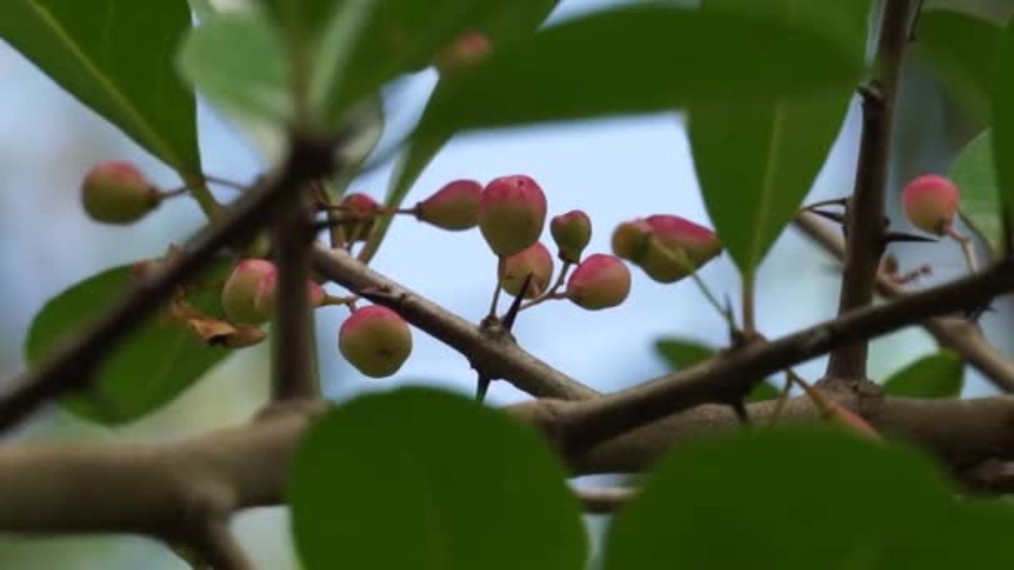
Operator: 0.59 inches of clearance, enough for the green leaf @ (132,359)?
(A) Yes
(B) No
Robot: B
Operator: Work out how far the tree branch @ (452,329) is from the camera's viewpoint.
(A) 9.8 inches
(B) 18.4 inches
(C) 2.8 inches
(D) 5.2 inches
Robot: B
Operator: Determine the physical width of the pink and green fruit @ (511,214).
(A) 2.1 inches
(B) 4.3 inches
(C) 0.5 inches
(D) 1.0 inches
Robot: C
Operator: Guess how far the fruit cluster is from the lens.
(A) 33.7 inches
(B) 18.7 inches
(C) 60.6 inches
Robot: B
Operator: Roughly how far is the green leaf @ (132,359) from the pink and green fruit @ (511,214) in the actual scene?
(A) 6.6 inches
(B) 4.5 inches
Robot: B
